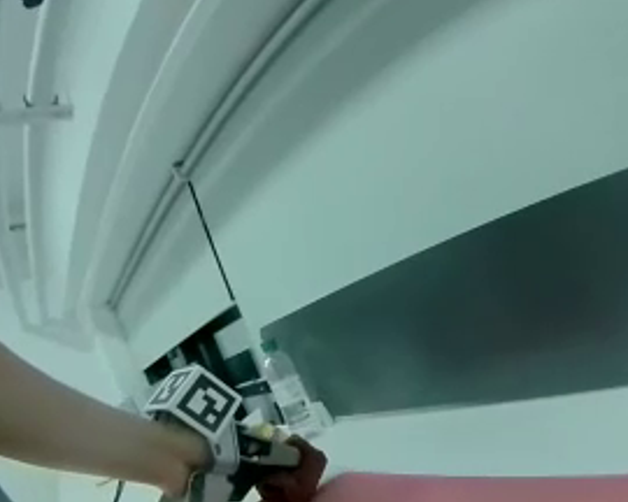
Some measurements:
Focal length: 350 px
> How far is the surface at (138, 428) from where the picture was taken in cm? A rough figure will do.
30
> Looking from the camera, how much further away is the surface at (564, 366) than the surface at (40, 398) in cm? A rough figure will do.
10
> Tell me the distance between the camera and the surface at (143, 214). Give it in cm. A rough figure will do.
175
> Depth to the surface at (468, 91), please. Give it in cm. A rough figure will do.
68
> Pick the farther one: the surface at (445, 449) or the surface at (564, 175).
surface at (564, 175)
